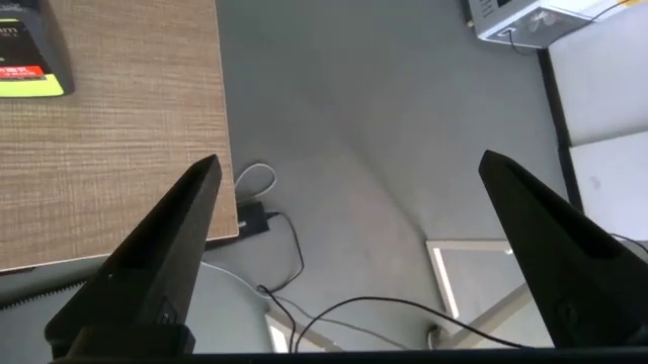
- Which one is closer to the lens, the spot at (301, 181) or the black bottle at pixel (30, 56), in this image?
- The black bottle at pixel (30, 56) is closer.
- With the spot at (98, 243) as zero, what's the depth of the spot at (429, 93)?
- Roughly 129.7 cm farther from the camera.
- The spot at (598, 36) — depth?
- It's 185.9 cm away.
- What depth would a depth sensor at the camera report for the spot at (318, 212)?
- 113.2 cm from the camera.
